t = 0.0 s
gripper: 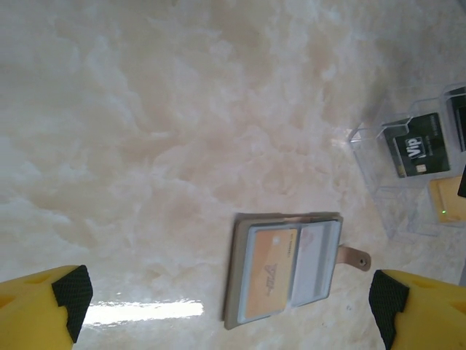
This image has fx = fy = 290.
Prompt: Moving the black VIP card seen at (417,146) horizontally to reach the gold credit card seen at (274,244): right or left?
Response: Left

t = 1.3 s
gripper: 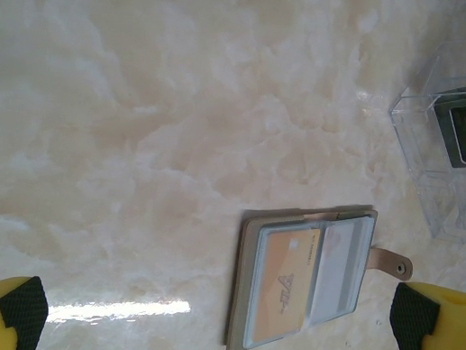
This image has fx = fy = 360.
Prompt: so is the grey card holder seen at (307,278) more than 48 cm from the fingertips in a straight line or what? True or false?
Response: False

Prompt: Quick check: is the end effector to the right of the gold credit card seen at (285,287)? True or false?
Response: False

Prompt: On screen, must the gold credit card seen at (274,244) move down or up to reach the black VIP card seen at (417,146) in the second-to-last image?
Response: Up

